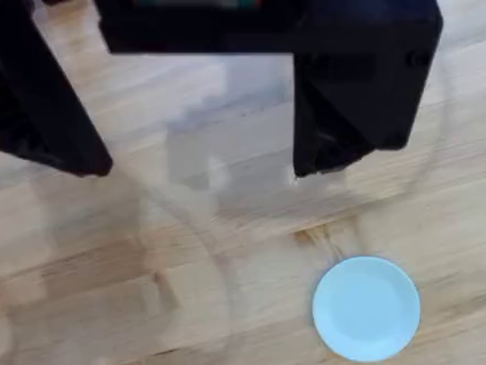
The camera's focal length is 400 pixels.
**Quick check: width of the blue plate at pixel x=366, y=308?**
Roughly 116 mm.

